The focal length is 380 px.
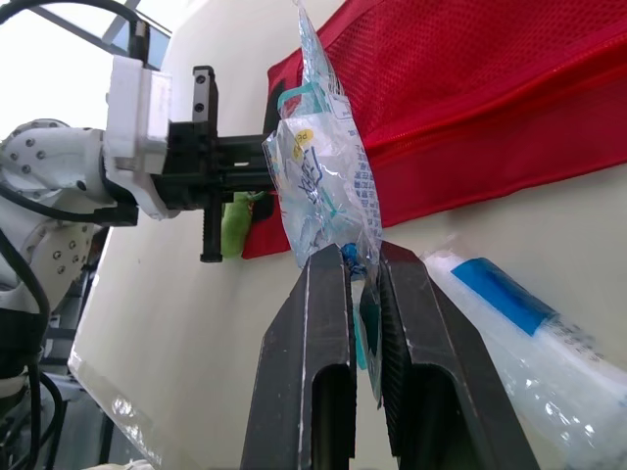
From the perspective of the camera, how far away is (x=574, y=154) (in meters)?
0.134

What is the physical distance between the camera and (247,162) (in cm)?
24.4

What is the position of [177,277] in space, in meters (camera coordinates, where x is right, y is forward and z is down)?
(-0.125, 0.355, 0.042)

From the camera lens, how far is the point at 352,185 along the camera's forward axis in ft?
0.334

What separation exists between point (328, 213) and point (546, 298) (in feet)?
0.289

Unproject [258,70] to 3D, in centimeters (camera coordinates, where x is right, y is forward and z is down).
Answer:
(-4.8, 33.9, -14.5)

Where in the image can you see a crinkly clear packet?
[319,166]

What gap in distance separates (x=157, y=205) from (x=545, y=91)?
20.6 centimetres

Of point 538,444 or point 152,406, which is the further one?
point 152,406

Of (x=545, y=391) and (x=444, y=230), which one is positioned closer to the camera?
(x=545, y=391)

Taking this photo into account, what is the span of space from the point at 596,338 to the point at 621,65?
9.3cm

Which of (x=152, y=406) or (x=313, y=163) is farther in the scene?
(x=152, y=406)

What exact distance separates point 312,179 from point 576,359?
10.4cm

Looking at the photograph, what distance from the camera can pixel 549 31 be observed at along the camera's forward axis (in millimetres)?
144

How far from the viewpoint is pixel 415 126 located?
0.183m

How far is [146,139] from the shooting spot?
0.612 ft

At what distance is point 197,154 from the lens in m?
0.223

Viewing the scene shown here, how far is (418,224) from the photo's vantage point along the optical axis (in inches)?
7.06
